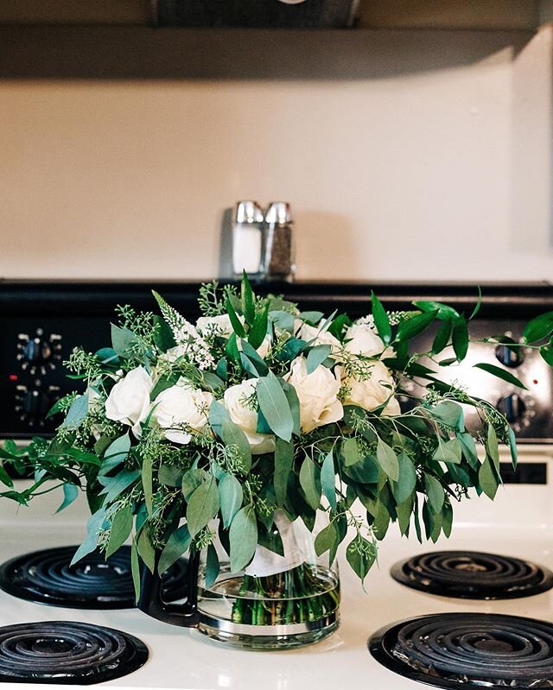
Does the stove control knob near (39,351) stretch wider than 0.1 ft?
=> Yes.
For a two-finger grasp, how wide is the white ribbon wrap, in feet? Digits only.
=> 0.2
Quick one: depth of the eucalyptus leaf near (282,468), in feet? Digits only.
=> 4.2
What length does the white rose near (315,394) have, in feet? Digits only.
=> 0.2
Which is further into the scene, the stove control knob near (39,351) or the white rose near (315,394)?
=> stove control knob
Measure how far the white ribbon wrap near (291,549) and the coffee pot handle near (164,608) are from each other. Answer in feet. Digits only.
=> 0.5
